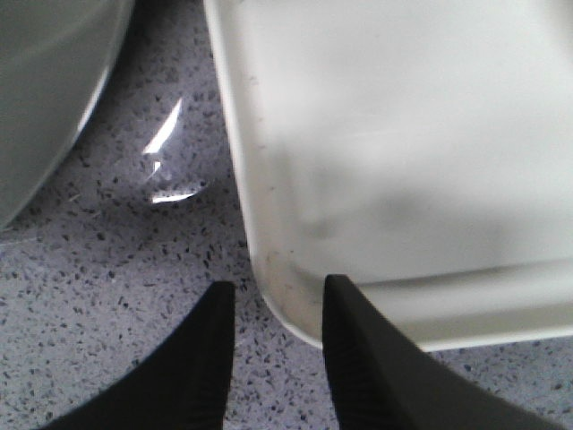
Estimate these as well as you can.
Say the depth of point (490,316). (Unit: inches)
5.4
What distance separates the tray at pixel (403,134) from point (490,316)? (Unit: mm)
62
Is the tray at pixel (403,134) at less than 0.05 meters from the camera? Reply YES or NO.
NO.
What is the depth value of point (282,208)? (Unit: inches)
5.3
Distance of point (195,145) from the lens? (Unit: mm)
133
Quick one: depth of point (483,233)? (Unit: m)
0.133
